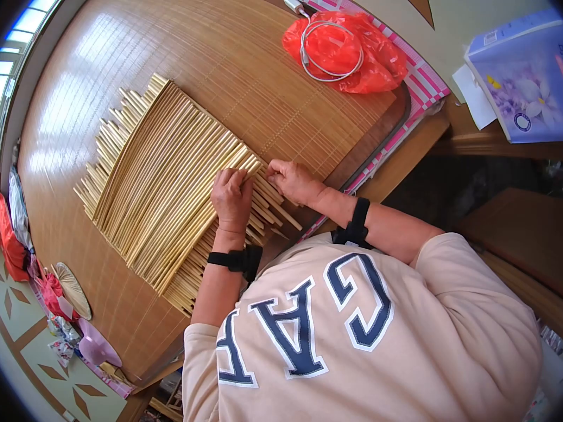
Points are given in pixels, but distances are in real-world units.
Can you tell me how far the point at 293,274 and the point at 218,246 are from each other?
6.19 inches

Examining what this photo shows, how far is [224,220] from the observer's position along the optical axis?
36.8cm

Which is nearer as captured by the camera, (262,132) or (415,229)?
(415,229)

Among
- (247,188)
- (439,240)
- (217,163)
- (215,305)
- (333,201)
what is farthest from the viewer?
(217,163)

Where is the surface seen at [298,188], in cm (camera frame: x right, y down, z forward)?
(2.9, -3.7, 36.0)

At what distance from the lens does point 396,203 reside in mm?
1332

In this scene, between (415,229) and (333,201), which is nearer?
(415,229)

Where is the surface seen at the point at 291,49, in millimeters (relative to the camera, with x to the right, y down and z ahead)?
(18, -327, 350)

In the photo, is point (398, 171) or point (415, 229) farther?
point (398, 171)

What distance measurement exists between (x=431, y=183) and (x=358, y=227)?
1.221 meters

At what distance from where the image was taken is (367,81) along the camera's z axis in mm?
345

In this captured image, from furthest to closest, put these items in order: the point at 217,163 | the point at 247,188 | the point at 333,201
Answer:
the point at 217,163, the point at 247,188, the point at 333,201

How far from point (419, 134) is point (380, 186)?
0.533ft

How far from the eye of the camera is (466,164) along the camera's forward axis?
97.6cm

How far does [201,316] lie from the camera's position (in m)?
0.296

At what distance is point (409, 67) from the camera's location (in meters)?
0.330

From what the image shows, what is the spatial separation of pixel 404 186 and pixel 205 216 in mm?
1261

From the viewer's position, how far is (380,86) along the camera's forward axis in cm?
33.9

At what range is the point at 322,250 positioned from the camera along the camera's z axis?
30.8cm

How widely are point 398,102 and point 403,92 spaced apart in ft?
0.094

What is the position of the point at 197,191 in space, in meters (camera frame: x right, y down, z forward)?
(-0.182, -0.042, 0.445)

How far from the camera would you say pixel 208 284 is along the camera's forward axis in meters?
0.328

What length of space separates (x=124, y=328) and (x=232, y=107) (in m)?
0.926
